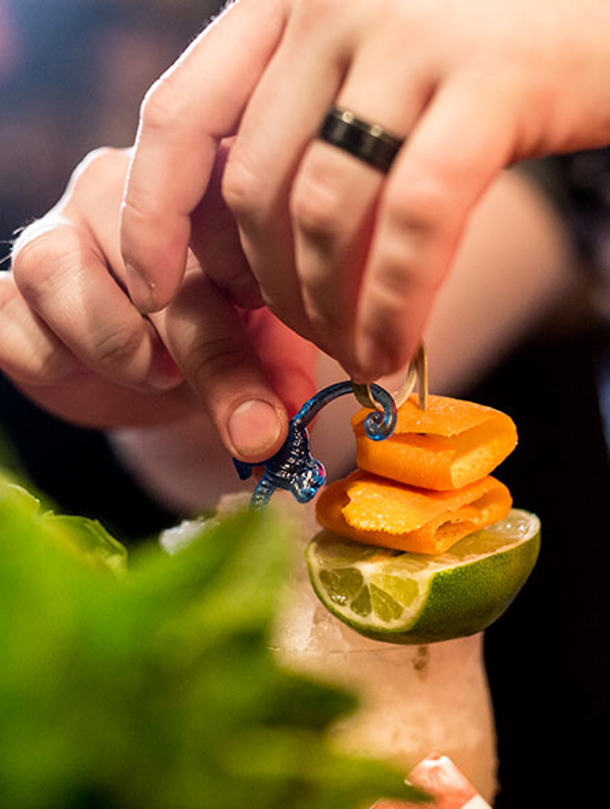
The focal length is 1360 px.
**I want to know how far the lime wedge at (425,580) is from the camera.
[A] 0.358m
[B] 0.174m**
A

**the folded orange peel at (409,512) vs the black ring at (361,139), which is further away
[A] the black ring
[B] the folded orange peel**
B

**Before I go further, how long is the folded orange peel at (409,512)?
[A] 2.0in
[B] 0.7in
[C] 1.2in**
A

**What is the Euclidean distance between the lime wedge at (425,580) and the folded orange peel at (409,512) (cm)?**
1.9cm

